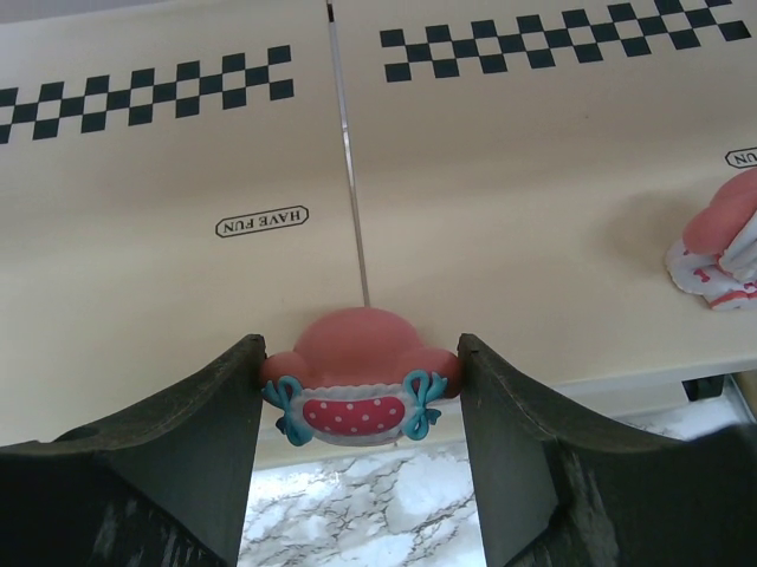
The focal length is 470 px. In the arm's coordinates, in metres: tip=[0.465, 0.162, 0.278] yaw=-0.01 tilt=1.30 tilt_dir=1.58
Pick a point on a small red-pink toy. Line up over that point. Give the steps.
Small red-pink toy: pixel (358, 380)
Going straight down, the gripper lands at: (362, 347)
Error right in the image ≈ 0.000 m
Error up in the image ≈ -0.015 m
Image right, in the arm's axes = (cos(yaw), sin(yaw)) = (cos(-0.01), sin(-0.01)) = (1.000, -0.010)
Image up, in the arm's axes = (-sin(yaw), cos(yaw)) = (0.010, 1.000)
Move = error right · image right + error up · image up = 0.000 · (1.000, -0.010) + (-0.015) · (0.010, 1.000) = (0.000, -0.015) m
New position = tip + move = (0.465, 0.162) + (0.000, -0.015) = (0.465, 0.147) m
Length of the move = √(0.000² + (-0.015)²) = 0.015 m
Already lined up (within 0.02 m)? 0.015 < 0.02, so yes
